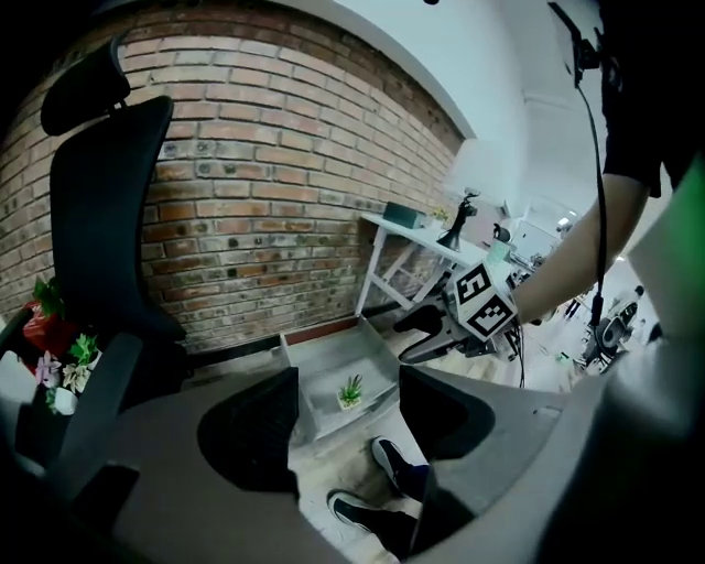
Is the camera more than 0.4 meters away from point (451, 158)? yes
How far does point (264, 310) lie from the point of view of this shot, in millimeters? Depth: 718 millimeters.
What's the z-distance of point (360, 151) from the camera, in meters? It's 0.571 meters away.
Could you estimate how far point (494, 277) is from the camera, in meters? I'd estimate 0.182 meters.
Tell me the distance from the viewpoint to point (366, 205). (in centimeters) Around 73.4 centimeters.
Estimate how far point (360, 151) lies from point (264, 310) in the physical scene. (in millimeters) That's roughly 803 millimeters.
